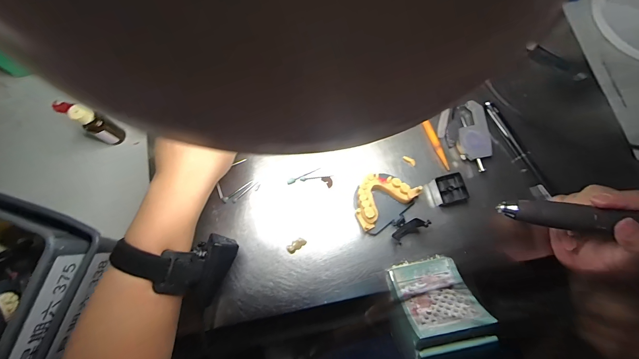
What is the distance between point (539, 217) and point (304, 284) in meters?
0.248

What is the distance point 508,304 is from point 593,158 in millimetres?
235

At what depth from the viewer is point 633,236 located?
25.3 cm

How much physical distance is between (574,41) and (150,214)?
0.579 meters

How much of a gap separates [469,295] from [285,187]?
23.5 centimetres

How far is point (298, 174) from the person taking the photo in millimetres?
378

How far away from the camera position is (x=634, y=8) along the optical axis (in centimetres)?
40.8

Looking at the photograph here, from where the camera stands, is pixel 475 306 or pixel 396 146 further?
pixel 396 146

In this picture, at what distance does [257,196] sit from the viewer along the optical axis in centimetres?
37.2

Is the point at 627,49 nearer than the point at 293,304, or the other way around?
the point at 293,304

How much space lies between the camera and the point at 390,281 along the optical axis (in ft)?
1.120

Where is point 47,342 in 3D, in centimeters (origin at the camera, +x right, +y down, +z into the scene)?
(-25.1, 15.0, 27.7)

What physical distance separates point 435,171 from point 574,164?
0.168m

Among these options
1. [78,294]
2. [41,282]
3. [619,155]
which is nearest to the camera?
[41,282]

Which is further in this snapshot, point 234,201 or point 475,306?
point 234,201

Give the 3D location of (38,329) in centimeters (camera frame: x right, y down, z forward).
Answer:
(-25.0, 13.3, 26.8)

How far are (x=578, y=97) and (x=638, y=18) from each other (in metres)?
0.133

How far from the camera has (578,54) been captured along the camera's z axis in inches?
16.61

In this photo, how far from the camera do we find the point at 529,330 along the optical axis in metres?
0.424

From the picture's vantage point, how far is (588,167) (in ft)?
1.204

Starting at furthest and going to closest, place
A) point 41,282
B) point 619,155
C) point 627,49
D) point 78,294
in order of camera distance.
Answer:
point 627,49, point 619,155, point 78,294, point 41,282

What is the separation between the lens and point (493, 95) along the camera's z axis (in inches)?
15.87

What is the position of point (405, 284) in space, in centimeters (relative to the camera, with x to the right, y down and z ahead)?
(9.6, 11.8, 33.7)
